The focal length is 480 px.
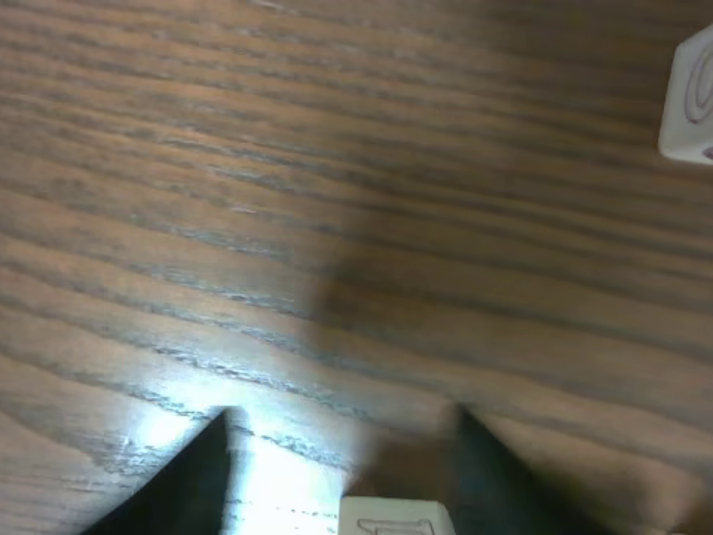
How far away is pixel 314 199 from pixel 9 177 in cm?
8.8

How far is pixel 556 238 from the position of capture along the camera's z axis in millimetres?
135

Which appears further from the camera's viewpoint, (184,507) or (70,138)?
(70,138)

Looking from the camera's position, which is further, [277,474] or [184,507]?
[277,474]

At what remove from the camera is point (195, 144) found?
13.3cm

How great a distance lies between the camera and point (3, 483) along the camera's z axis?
0.14 metres

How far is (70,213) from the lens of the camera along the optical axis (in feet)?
0.44

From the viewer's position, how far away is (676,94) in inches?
5.14

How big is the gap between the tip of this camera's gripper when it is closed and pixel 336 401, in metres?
0.04

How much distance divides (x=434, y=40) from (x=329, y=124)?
0.04 meters

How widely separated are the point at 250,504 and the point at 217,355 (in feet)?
0.14

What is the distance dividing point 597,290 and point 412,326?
5.2 cm

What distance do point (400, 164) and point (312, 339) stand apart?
5.4 cm

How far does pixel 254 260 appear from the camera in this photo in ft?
0.44

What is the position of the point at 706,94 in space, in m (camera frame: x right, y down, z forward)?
(0.084, -0.042, 0.118)

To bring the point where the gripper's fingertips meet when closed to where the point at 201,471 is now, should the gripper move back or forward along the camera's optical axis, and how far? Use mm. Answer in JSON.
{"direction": "back", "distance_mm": 25}

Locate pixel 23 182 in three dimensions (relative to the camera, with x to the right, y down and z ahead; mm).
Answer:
(-95, -24, 133)

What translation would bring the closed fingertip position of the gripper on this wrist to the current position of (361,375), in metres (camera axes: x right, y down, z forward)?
(0.005, -0.004, 0.040)

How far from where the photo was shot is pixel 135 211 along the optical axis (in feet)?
0.44

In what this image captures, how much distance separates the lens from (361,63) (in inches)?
5.25

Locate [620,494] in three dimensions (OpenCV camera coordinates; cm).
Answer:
(7.3, 6.3, 13.7)

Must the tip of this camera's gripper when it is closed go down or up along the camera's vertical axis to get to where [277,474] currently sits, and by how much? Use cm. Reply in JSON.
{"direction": "down", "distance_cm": 2.4}

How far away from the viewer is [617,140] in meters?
0.14

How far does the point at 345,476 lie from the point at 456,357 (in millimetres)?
46
